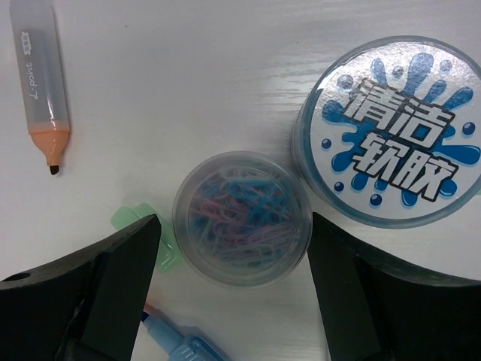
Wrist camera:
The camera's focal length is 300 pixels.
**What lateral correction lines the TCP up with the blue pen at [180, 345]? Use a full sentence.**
I need to move sideways to line up with the blue pen at [180, 345], and the move is 3.2 cm to the left.

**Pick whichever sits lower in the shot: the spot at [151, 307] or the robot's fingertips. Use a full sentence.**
The spot at [151, 307] is lower in the shot.

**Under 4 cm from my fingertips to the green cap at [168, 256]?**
no

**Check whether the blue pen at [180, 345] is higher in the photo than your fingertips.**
No.

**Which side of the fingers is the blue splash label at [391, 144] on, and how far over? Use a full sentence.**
The left/right displacement of the blue splash label at [391, 144] relative to the tool tip is 5.4 cm to the right.

